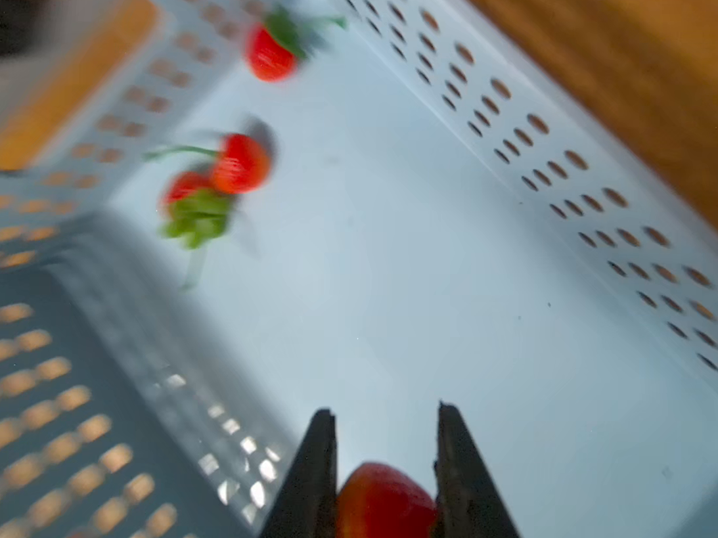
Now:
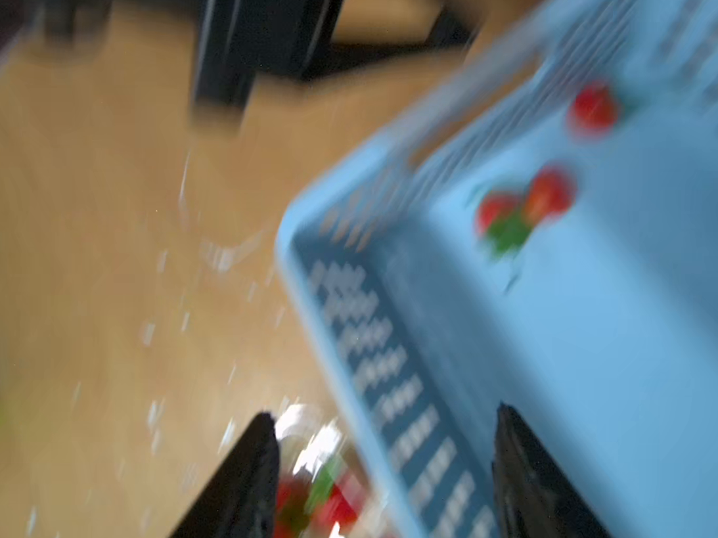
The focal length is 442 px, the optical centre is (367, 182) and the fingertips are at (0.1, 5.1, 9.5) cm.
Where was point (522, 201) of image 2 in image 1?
[208, 177]
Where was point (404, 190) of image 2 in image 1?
[32, 192]
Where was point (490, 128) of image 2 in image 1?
[134, 93]
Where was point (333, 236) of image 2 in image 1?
out of view
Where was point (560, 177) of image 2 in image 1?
[250, 141]
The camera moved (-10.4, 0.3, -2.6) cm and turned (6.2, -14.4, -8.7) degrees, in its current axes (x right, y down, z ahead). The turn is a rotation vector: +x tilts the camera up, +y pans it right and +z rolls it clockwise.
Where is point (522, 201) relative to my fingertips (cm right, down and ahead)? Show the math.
Match in image 1: (208, 177)
Lens distortion: small
Without the rotation = (208, 177) rotated by (-6.2, 14.4, 8.7) degrees = (324, 209)
Disparity in x = 324 - 522 = -198 px
Pixels from centre = 324 - 367 = -43 px
Depth = (focal length * move right - pixels from centre * move ahead) / disparity = (442 * (-10.4) - (-43) * (-2.6)) / (-198) = (-4596.8 - 111.8) / (-198) = -4708.6 / (-198) = 23.8 cm
Right of the camera = (x - centre x) * depth / focal length = (522 - 367) * 23.8 / 442 = 8.3 cm
Down from the camera = (y - centre y) * depth / focal length = (201 - 182) * 23.8 / 442 = 1.0 cm
From the fingertips = (right, down, depth) - fingertips = (8.3, 1.0, 23.8) - (0.1, 5.1, 9.5) = (8.2, -4.1, 14.3) cm
Between the fingers? no
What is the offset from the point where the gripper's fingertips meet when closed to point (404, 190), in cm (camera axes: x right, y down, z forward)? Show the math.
Match in image 1: (32, 192)
Lens distortion: small
Without the rotation = (32, 192) rotated by (-6.2, 14.4, 8.7) degrees = (179, 199)
Disparity in x = 179 - 404 = -225 px
Pixels from centre = 179 - 367 = -188 px
Depth = (focal length * move right - pixels from centre * move ahead) / disparity = (442 * (-10.4) - (-188) * (-2.6)) / (-225) = (-4596.8 - 488.8) / (-225) = -5085.6 / (-225) = 22.6 cm
Right of the camera = (x - centre x) * depth / focal length = (404 - 367) * 22.6 / 442 = 1.9 cm
Down from the camera = (y - centre y) * depth / focal length = (190 - 182) * 22.6 / 442 = 0.4 cm
From the fingertips = (right, down, depth) - fingertips = (1.9, 0.4, 22.6) - (0.1, 5.1, 9.5) = (1.8, -4.7, 13.1) cm
Between the fingers? no
